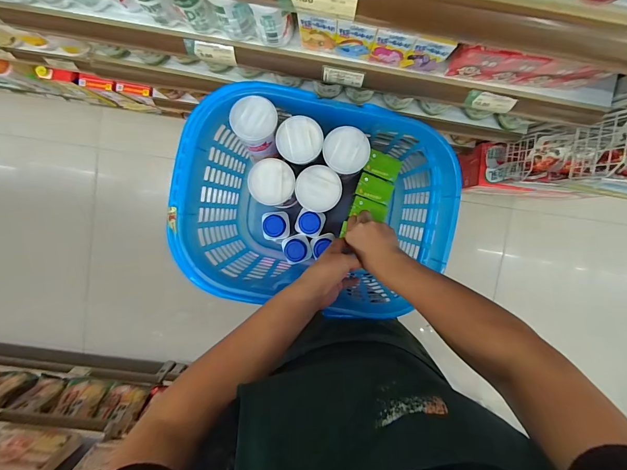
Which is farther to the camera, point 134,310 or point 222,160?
point 134,310

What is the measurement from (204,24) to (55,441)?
1.130 metres

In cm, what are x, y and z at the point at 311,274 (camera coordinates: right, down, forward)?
(-0.2, 5.2, 45.0)

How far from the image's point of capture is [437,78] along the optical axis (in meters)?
0.459

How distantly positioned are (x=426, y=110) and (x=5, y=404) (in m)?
1.491

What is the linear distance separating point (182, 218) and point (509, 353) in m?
0.429

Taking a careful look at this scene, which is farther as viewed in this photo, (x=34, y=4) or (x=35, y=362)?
(x=35, y=362)

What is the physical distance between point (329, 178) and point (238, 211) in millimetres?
290

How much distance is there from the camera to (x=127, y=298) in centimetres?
156.9

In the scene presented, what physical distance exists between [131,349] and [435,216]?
158.7cm

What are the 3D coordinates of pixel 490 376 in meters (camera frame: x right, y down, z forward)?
(0.183, 0.146, 0.340)

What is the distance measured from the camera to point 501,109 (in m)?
0.484

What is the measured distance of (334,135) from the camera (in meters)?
0.458

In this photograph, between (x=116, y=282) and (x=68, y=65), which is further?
(x=116, y=282)

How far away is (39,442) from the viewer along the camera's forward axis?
3.106ft

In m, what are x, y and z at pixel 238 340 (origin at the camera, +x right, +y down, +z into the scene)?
(-0.083, 0.117, 0.382)

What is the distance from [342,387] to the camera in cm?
29.4

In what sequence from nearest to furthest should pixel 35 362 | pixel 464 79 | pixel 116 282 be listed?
pixel 464 79, pixel 35 362, pixel 116 282

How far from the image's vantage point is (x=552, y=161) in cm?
75.0

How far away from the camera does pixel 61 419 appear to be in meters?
1.038

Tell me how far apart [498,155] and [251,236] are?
2.243 ft

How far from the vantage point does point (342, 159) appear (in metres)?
0.461

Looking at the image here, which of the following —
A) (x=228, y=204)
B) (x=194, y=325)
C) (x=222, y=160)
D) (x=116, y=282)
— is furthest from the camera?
(x=194, y=325)
